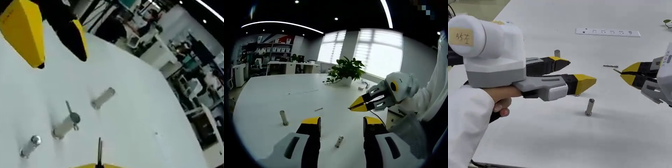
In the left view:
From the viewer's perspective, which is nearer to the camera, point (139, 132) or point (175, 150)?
point (139, 132)

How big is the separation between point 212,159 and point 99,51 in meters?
2.70

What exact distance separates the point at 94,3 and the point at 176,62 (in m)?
3.48

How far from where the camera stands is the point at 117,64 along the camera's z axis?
639 mm

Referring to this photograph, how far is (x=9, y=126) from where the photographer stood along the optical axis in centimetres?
19.0

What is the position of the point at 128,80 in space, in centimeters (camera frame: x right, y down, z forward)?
(6.6, -1.5, 60.5)

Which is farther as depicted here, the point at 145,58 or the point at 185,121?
the point at 145,58

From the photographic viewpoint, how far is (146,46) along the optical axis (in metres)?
3.64

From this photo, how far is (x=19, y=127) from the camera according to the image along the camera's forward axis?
202 millimetres

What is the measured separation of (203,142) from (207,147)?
3.418ft

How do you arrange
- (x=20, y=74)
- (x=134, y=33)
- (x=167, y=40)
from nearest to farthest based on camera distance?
(x=20, y=74) < (x=134, y=33) < (x=167, y=40)

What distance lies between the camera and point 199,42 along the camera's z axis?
135.42 inches

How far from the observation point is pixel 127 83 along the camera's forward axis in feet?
1.92

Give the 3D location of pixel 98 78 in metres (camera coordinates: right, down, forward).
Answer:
(-0.041, -0.018, 0.462)

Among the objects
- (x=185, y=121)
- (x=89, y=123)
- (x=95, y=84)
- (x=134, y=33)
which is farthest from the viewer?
(x=134, y=33)

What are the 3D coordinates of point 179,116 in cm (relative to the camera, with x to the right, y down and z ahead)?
(40.6, 18.5, 82.8)

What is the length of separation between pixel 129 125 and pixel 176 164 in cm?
27.4

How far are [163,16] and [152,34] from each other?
2760mm

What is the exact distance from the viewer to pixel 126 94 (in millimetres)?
522

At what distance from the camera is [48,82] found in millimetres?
310

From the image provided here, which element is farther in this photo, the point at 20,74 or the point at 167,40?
the point at 167,40

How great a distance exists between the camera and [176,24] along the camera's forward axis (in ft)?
17.59
